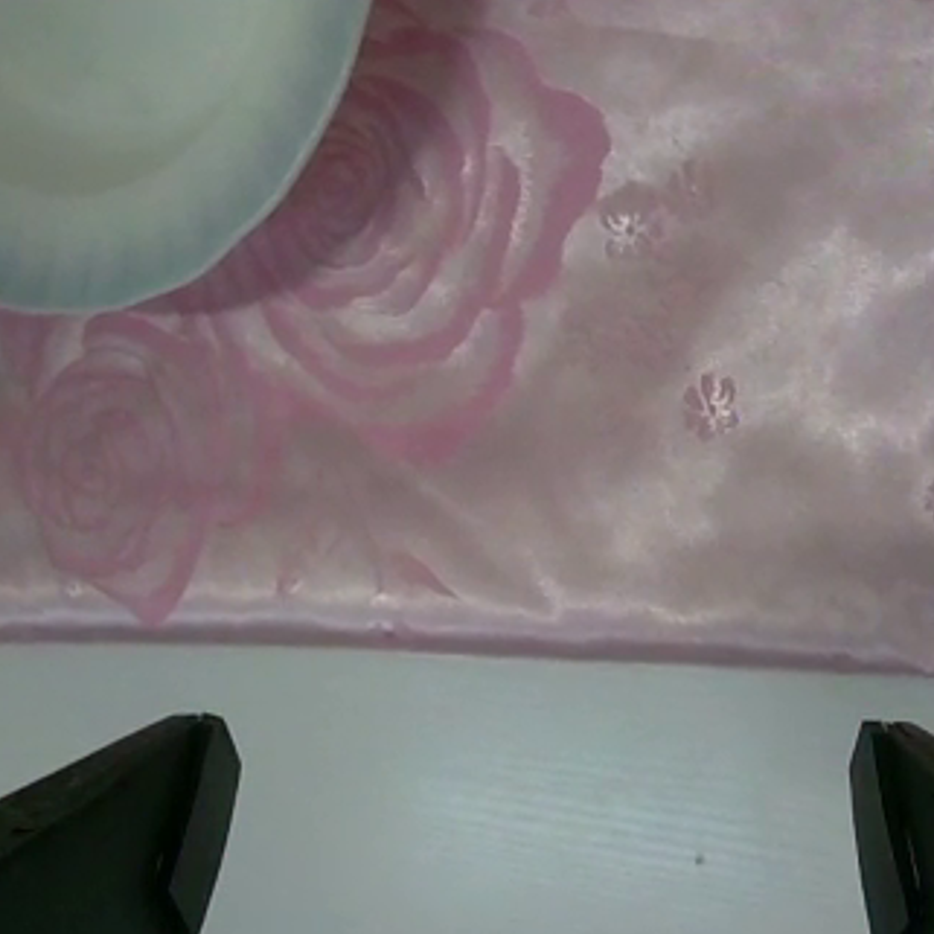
Horizontal alignment with the plate seen at [62, 100] requires moving which way, left or right?
Left, as far as I can tell.
What is the forward (approach-axis) distance from the jaw tips to the pink fabric seen at [778, 286] in cm?
Approximately 15.6 centimetres.
If I'm looking through this camera, how far away is the plate seen at [62, 100] in cm?
That's 34.0 centimetres.
